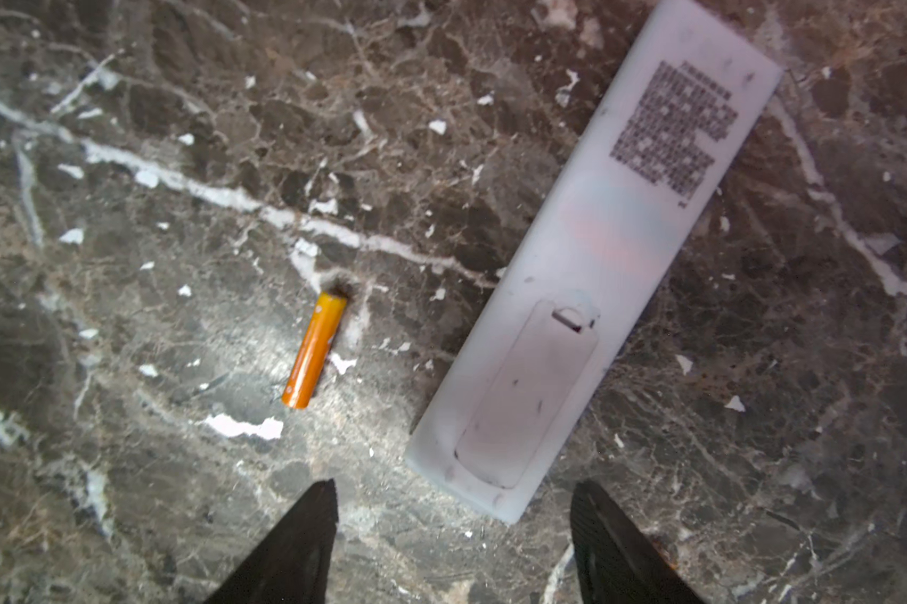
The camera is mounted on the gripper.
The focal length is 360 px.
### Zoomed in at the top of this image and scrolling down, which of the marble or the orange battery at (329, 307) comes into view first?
the marble

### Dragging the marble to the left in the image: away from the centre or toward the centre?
away from the centre

